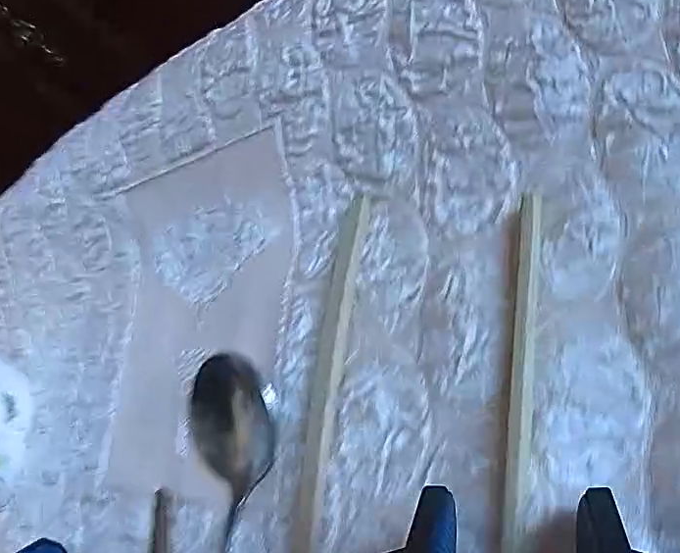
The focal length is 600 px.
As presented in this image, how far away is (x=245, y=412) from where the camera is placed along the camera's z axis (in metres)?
0.18

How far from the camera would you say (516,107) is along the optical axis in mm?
168

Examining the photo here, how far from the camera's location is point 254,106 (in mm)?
224

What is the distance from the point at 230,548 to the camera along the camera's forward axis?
0.579ft

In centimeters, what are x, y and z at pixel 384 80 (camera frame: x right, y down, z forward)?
(1.2, -6.5, 19.4)

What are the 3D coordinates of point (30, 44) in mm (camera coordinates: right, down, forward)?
(-435, -315, 700)

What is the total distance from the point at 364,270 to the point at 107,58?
2.275ft

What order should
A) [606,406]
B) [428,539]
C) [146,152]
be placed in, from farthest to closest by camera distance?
[146,152]
[606,406]
[428,539]

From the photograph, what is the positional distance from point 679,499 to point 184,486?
0.16 m

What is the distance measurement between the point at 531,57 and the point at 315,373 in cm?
11.5

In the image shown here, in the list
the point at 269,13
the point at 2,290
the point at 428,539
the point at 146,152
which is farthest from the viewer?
the point at 2,290

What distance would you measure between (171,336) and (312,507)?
0.11m

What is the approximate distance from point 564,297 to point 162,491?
15.6 cm

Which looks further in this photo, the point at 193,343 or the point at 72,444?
the point at 72,444

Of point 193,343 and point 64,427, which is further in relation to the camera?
point 64,427

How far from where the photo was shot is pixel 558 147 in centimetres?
16.1

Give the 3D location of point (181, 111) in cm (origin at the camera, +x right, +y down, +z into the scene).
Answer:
(-7.0, -7.0, 24.6)

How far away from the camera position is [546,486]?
0.417 ft

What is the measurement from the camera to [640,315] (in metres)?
0.13

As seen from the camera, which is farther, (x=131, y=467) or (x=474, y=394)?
(x=131, y=467)

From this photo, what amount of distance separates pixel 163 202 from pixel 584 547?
0.722ft

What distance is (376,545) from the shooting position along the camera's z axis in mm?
146

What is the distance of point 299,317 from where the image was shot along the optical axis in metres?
0.20
